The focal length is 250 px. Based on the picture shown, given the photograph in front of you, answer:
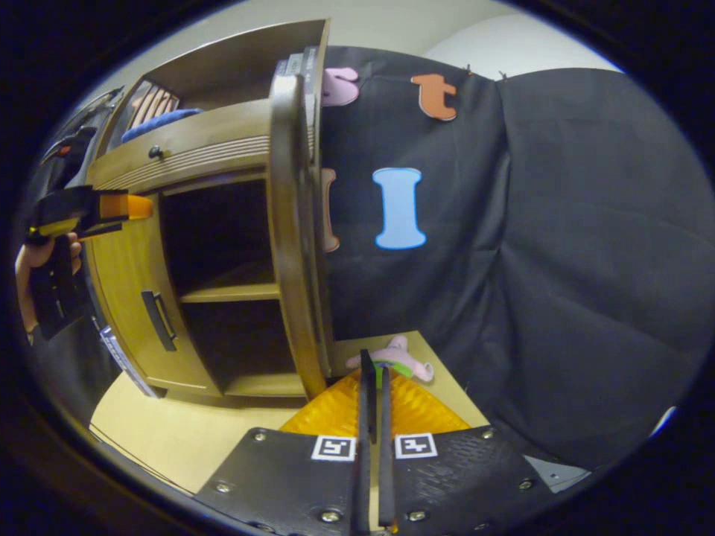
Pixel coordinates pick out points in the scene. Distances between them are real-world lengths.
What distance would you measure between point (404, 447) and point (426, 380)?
598 mm

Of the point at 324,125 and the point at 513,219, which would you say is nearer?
the point at 324,125

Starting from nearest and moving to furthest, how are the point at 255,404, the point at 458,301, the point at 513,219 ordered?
the point at 255,404, the point at 513,219, the point at 458,301

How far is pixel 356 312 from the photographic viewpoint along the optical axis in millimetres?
848

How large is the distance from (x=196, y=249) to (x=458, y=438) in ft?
2.66

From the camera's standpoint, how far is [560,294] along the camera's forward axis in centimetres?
55.5

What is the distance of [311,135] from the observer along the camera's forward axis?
0.31 metres

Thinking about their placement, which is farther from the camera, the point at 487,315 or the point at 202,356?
the point at 487,315

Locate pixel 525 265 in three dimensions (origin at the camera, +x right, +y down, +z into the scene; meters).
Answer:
(0.609, -0.015, 0.716)

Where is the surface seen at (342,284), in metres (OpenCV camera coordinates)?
(-0.052, 0.061, 0.807)

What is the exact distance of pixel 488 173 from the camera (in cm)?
75.1

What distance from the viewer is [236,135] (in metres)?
0.28

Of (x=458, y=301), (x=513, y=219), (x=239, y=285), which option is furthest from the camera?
(x=458, y=301)

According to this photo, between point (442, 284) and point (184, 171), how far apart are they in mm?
902

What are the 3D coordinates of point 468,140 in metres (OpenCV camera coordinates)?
(0.413, -0.556, 0.715)

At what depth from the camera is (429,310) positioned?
3.010ft

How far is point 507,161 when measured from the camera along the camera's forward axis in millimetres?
727

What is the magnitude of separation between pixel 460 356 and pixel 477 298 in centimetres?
34.9

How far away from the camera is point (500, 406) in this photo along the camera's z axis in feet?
2.65

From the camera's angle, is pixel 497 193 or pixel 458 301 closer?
pixel 497 193

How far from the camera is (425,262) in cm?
83.4

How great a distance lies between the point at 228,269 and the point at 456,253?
29.88 inches

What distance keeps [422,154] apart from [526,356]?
0.94 meters
